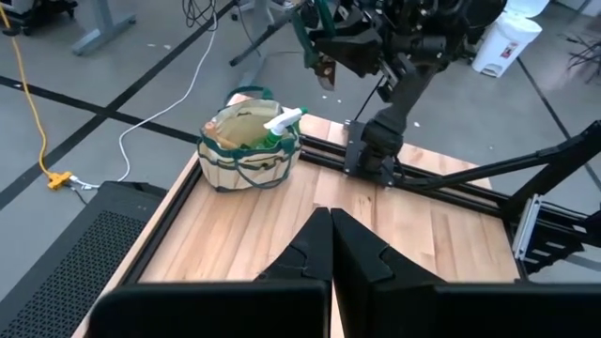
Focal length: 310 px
Between the green watering vessel at (282, 122) and the spot at (447, 191), which is at greater depth?
the spot at (447, 191)
Estimate the distance that separates the green watering vessel at (282, 122) and the spot at (483, 62).
3.73m
Estimate depth: the spot at (482, 83).
3.34m
the spot at (483, 62) or the spot at (438, 104) nearer to camera
the spot at (438, 104)
What depth does the camera see the spot at (418, 139) at?
2.38m
Say the depth of the spot at (577, 177).
2.50m
does the spot at (500, 107) sit further than 2m away from the lens
(yes/no)
yes
